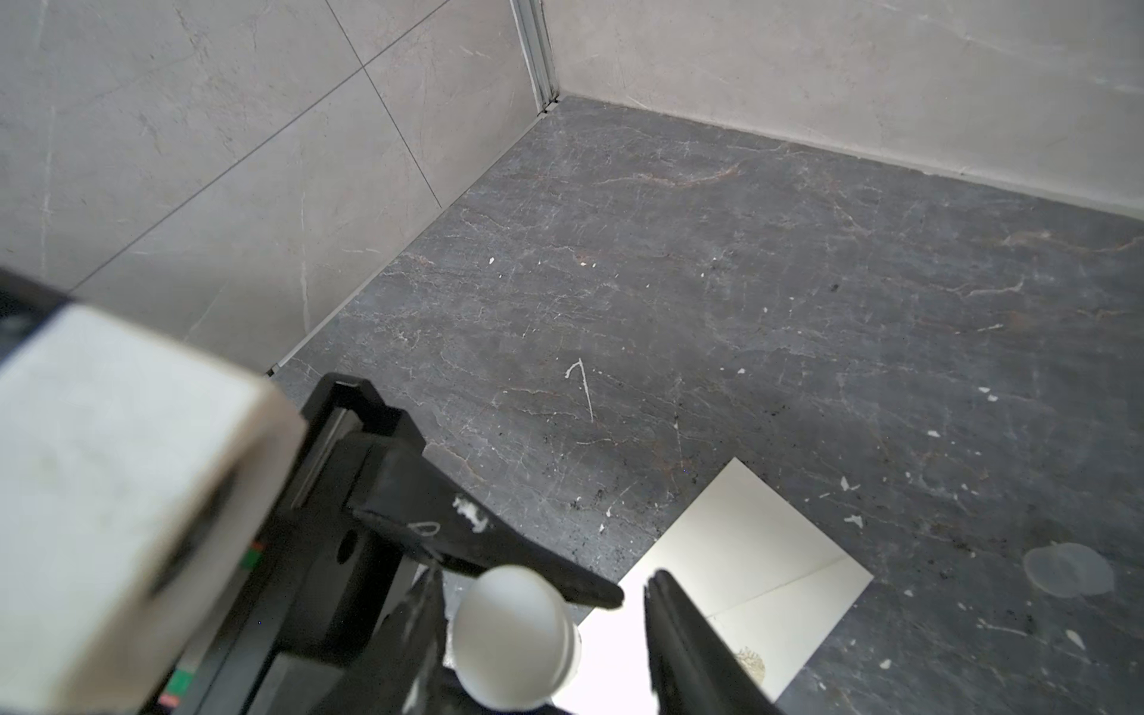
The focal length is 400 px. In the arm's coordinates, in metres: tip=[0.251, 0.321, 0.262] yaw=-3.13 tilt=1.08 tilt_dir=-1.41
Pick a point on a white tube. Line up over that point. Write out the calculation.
White tube: pixel (511, 624)
Spot straight below the gripper: (542, 587)
Error right in the image ≈ -0.002 m
Error up in the image ≈ -0.008 m
Image right, in the arm's axes = (cos(yaw), sin(yaw)) = (cos(-3.13), sin(-3.13)) = (-1.000, -0.012)
Image up, in the arm's axes = (-sin(yaw), cos(yaw)) = (0.012, -1.000)
Move = error right · image right + error up · image up = -0.002 · (-1.000, -0.012) + (-0.008) · (0.012, -1.000) = (0.002, 0.008) m
Goal = tip + move = (0.251, 0.321) + (0.002, 0.008) = (0.253, 0.329) m
Length of the move = √(0.002² + 0.008²) = 0.008 m
Lined up already (within 0.02 m)? 0.008 < 0.02, so yes
